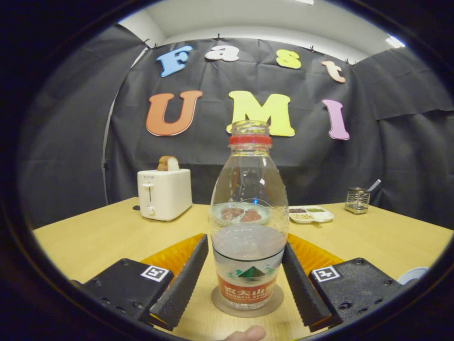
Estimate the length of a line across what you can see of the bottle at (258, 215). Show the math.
True size ~ 5.8 cm
Opposite edges: (209, 215), (288, 215)
Size in the image = 288 - 209 = 79 px
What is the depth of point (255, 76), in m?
0.733
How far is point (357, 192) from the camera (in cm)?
47.8
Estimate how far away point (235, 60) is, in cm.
72.3
